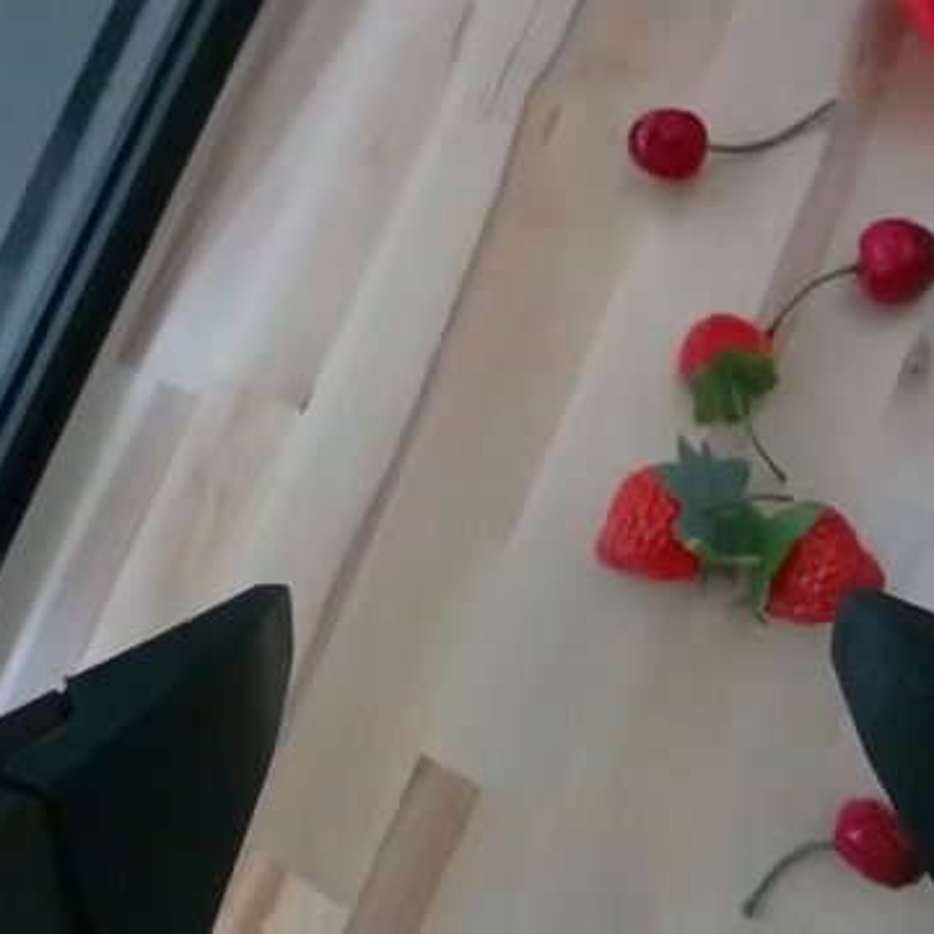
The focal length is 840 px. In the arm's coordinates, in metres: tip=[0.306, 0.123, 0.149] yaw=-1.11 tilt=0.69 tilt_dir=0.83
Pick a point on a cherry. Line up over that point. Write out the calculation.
Cherry: pixel (670, 146)
Going straight down, the gripper lands at: (669, 677)
Gap right in the image ≈ 0.014 m
Gap up in the image ≈ 0.156 m
Image right, in the arm's axes = (cos(yaw), sin(yaw)) = (cos(-1.11), sin(-1.11)) = (0.445, -0.896)
Image up, in the arm's axes = (-sin(yaw), cos(yaw)) = (0.896, 0.445)
Move = gap right * image right + gap up * image up = 0.014 * (0.445, -0.896) + 0.156 * (0.896, 0.445) = (0.146, 0.057) m
Goal = tip + move = (0.306, 0.123) + (0.146, 0.057) = (0.452, 0.180) m
Distance to move = sqrt(0.146^2 + 0.057^2) = 0.157 m
Lined up already (within 0.02 m)? 0.157 >= 0.02, so no
